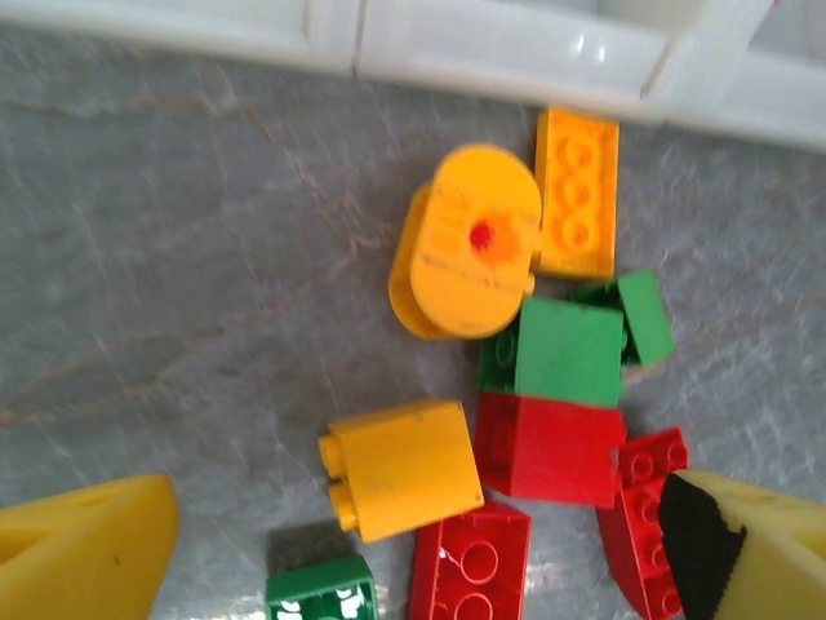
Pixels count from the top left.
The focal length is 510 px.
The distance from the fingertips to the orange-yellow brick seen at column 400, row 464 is 56 millimeters.
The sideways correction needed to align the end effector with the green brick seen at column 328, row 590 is 24 millimeters to the left.
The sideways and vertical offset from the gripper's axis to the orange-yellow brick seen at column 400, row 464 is 4 millimeters to the left and 33 millimeters down.
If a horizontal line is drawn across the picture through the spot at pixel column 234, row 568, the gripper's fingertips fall above it.
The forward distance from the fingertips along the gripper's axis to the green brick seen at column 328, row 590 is 27 millimeters.
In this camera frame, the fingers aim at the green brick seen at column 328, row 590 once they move down.
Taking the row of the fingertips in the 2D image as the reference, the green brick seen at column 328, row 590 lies below it.
